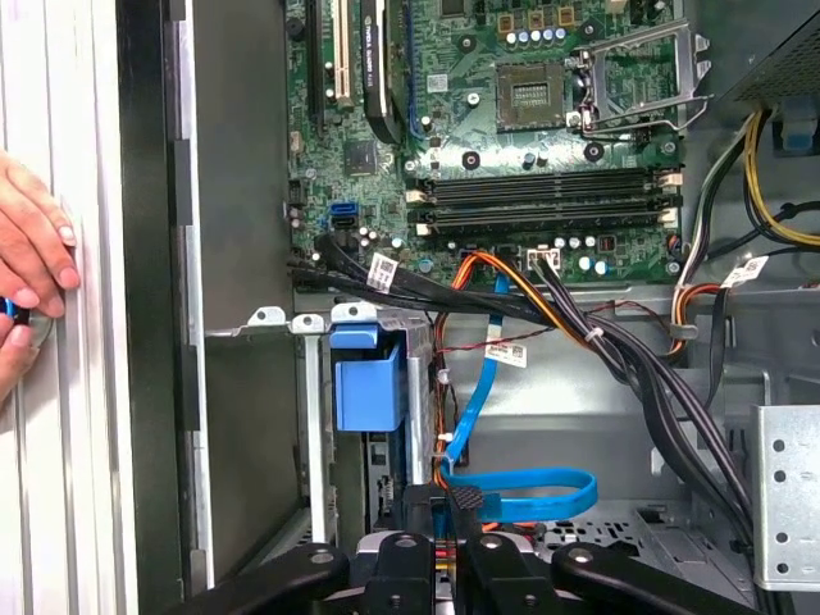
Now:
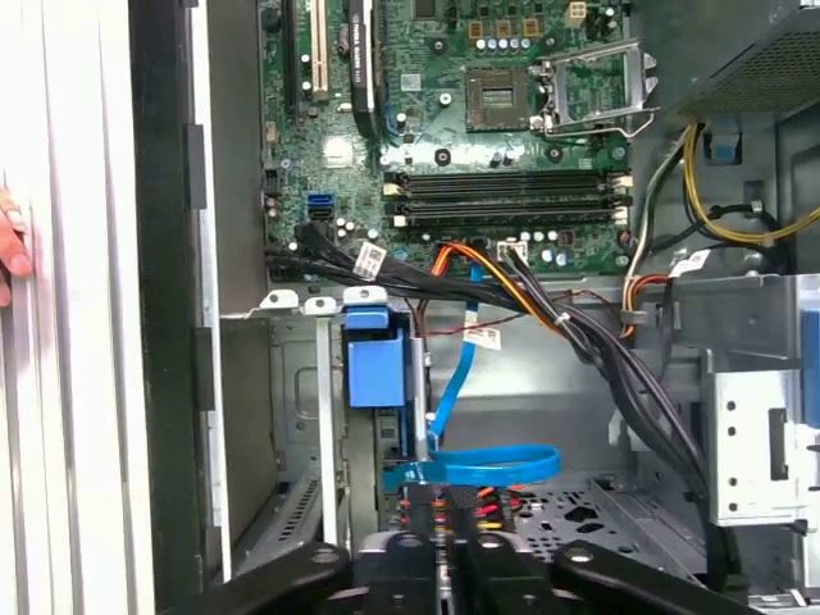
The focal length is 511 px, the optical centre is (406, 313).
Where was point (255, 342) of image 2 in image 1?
[278, 354]
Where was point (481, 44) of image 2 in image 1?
[511, 38]
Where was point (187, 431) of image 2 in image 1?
[170, 451]
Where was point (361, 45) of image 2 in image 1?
[374, 47]
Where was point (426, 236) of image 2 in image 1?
[451, 244]
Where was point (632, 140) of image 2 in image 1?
[684, 132]
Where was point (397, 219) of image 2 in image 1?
[420, 228]
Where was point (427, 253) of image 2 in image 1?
[454, 262]
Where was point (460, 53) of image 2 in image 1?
[490, 49]
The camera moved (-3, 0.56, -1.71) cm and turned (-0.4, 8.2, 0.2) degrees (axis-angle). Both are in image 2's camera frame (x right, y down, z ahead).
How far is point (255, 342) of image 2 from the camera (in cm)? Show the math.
Match in image 1: (278, 354)
Lens distortion: small
Corrected for the turn = (278, 354) rotated by (0.4, -8.2, -0.2) degrees = (197, 353)
Disparity in x = 197 − 255 = -58 px
Pixels from centre = 197 − 406 = -209 px
Depth = (focal length × move right − pixels from centre × move ahead) / disparity = (511 × (-3) − (-209) × (-1.71)) / (-58) = (-1533 − 357.39) / (-58) = -1890.39 / (-58) = 32.6 cm
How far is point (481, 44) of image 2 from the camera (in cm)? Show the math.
Match in image 1: (511, 38)
Lens distortion: small
Corrected for the turn = (511, 38) rotated by (0.4, -8.2, -0.2) degrees = (436, 38)
Disparity in x = 436 − 481 = -45 px
Pixels from centre = 436 − 406 = 30 px
Depth = (focal length × move right − pixels from centre × move ahead) / disparity = (511 × (-3) − 30 × (-1.71)) / (-45) = (-1533 − (-51.3)) / (-45) = -1481.7 / (-45) = 32.9 cm
